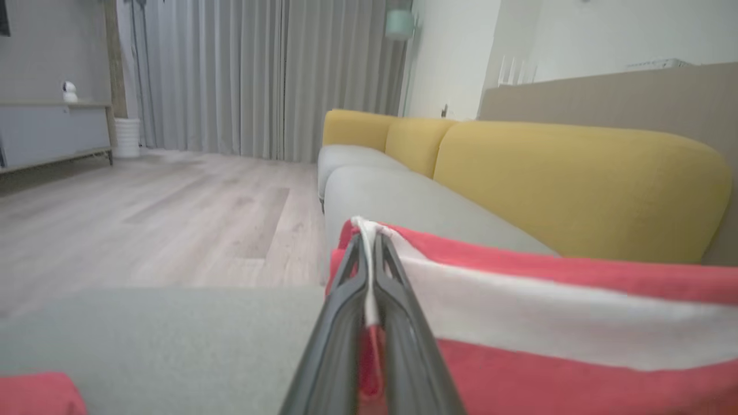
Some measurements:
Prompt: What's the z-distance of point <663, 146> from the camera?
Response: Its depth is about 0.59 m.

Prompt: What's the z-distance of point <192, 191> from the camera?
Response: Its depth is about 1.90 m.

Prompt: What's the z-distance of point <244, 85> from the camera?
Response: Its depth is about 3.18 m.

